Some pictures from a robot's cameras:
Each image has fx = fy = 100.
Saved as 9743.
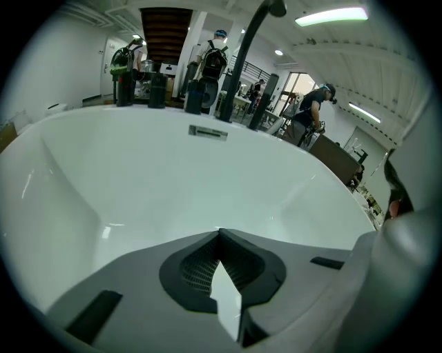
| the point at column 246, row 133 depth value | 301 mm |
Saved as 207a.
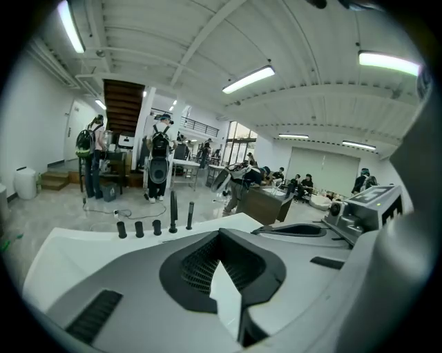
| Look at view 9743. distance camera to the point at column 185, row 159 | 311 mm |
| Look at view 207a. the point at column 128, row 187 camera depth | 2020 mm |
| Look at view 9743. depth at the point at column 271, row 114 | 2325 mm |
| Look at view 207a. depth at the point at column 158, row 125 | 1602 mm |
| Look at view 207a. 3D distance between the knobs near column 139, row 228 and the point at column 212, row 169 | 2941 mm |
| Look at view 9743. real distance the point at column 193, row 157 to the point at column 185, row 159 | 29 mm |
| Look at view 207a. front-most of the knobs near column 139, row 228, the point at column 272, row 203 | the knobs near column 139, row 228 |
